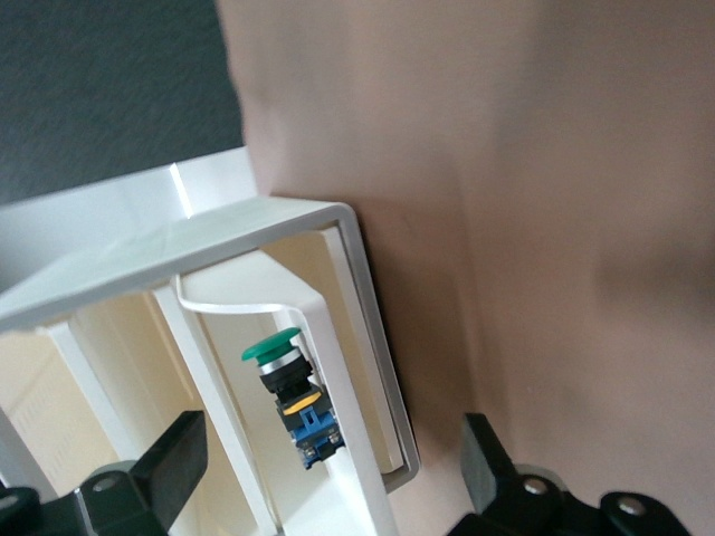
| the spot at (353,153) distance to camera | 12.7 in |
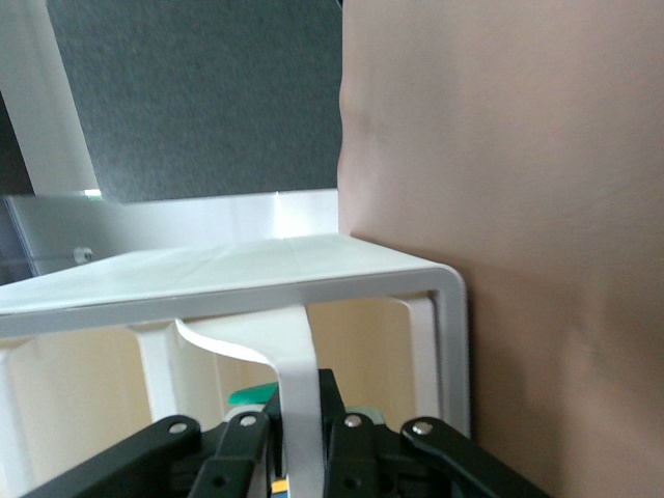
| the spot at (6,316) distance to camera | 6.6 in |
